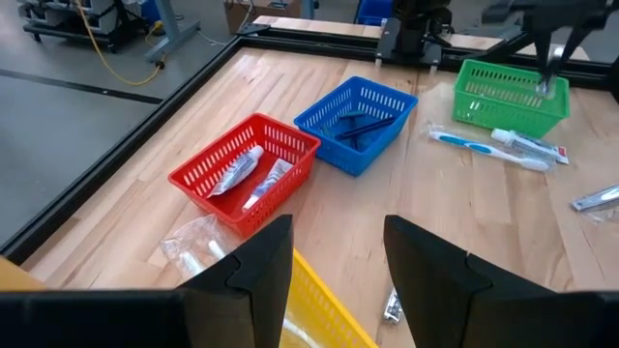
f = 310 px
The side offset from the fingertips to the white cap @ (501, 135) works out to twenty-six centimetres to the right.
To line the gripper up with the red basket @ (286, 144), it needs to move four centimetres to the left.
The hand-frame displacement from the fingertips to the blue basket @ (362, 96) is seven centimetres to the right, one centimetre up and forty-one centimetres forward.
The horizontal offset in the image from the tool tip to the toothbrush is twenty-eight centimetres to the right.
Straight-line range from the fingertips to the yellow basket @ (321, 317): eighteen centimetres.
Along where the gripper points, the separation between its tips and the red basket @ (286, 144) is thirty-one centimetres.
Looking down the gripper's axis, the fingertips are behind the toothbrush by thirty centimetres.
